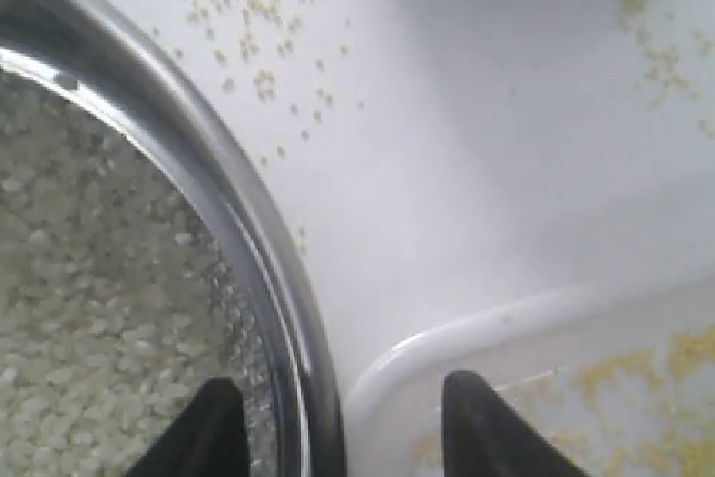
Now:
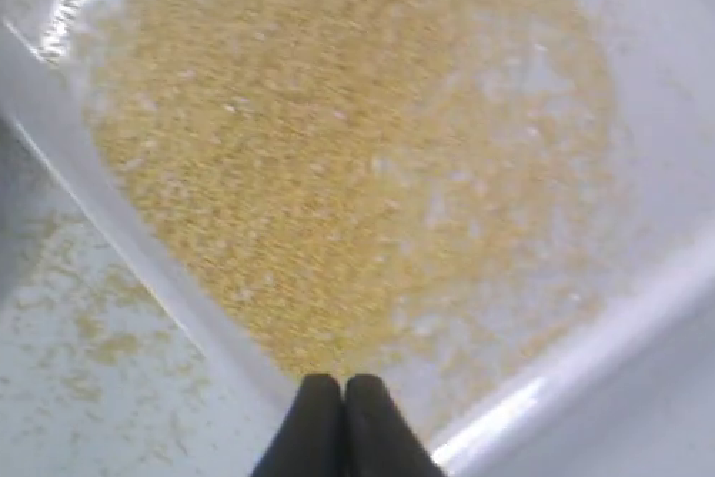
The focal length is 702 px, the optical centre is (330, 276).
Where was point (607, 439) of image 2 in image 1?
out of view
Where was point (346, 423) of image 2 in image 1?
on the gripper
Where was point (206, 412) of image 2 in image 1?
out of view
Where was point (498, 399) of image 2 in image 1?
out of view
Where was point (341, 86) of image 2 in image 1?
out of view
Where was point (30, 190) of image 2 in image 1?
out of view
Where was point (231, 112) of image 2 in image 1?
out of view
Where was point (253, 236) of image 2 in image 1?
out of view
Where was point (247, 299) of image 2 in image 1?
out of view
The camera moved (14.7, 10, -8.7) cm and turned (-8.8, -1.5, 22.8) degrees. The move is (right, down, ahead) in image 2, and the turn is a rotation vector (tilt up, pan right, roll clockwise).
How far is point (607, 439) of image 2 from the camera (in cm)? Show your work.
In image 1: out of view, so can't triangulate
Estimated depth ~ 23.7 cm
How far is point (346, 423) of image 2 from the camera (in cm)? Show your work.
In image 1: it moves with the camera, so can't triangulate
Estimated depth ~ 11.0 cm
